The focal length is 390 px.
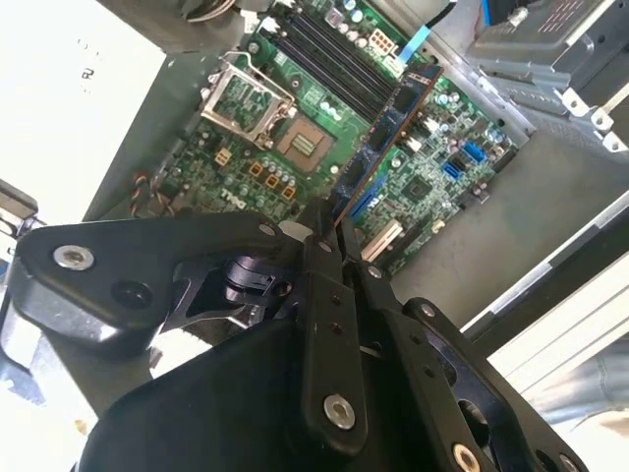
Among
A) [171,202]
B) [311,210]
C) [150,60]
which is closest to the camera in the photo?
[311,210]

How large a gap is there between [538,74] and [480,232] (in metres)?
0.15

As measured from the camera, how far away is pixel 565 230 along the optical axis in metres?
0.26

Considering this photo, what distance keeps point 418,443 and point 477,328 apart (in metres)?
0.21

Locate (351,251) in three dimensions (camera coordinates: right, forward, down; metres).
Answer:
(0.013, 0.137, 0.006)

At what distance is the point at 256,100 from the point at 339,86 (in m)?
0.07

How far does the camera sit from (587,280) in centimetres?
22.6

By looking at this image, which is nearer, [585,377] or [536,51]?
[536,51]

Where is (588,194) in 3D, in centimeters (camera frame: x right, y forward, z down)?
(18.6, 26.1, -2.8)

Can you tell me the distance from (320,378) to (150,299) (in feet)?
0.11

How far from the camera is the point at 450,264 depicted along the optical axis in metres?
0.35

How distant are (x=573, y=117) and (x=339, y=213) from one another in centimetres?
18.0

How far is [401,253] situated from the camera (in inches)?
15.68

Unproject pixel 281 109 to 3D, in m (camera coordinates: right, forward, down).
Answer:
(-0.028, 0.335, -0.109)

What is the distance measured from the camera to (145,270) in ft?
0.25

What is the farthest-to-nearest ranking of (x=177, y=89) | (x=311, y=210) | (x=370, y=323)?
(x=177, y=89) > (x=311, y=210) > (x=370, y=323)

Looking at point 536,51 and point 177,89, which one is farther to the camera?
point 177,89

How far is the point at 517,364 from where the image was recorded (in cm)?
49.2

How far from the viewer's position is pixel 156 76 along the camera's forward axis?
0.20m

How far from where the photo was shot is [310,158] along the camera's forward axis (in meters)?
0.36

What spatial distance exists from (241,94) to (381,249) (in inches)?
7.58

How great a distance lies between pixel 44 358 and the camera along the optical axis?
0.218 ft

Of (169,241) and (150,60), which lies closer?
(169,241)
